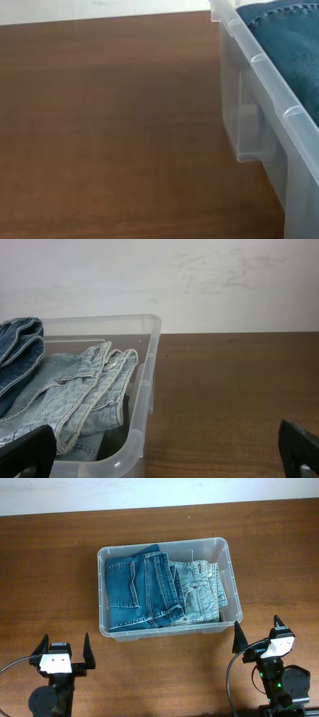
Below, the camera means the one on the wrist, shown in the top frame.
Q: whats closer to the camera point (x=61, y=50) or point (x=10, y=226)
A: Point (x=10, y=226)
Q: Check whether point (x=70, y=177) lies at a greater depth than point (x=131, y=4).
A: No
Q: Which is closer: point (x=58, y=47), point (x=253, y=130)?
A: Point (x=253, y=130)
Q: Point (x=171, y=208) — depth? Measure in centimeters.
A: 32.1 centimeters
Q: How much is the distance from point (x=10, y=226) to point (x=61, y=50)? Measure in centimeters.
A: 28.9 centimeters
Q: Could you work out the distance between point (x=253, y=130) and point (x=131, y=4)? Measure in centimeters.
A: 35.4 centimeters
